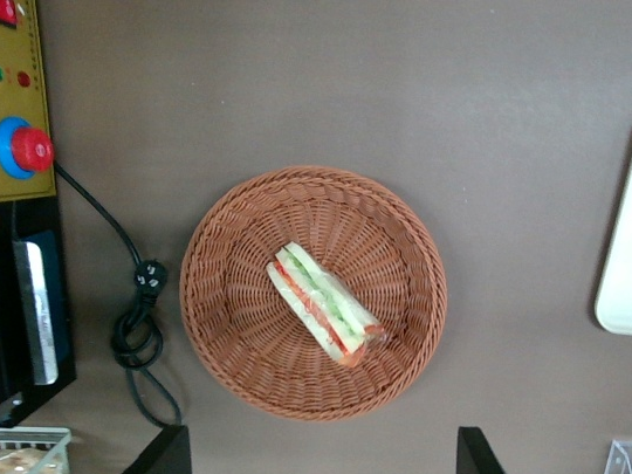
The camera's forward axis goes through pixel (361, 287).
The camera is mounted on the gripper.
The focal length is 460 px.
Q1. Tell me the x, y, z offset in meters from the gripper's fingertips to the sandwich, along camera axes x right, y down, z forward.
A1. [-0.021, -0.030, 0.290]

